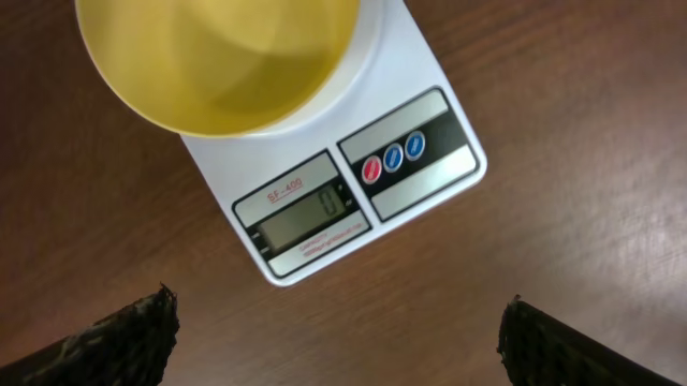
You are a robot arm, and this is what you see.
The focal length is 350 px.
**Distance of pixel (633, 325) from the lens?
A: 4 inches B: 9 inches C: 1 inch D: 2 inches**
B

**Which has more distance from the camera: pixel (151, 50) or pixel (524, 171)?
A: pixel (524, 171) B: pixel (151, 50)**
A

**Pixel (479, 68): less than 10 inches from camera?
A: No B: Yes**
B

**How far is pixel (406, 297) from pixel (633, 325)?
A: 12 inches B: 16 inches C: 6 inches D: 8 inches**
C

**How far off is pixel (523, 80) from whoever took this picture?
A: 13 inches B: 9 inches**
B

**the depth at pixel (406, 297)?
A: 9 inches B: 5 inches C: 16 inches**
A

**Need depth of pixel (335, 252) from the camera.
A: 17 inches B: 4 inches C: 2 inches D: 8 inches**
D

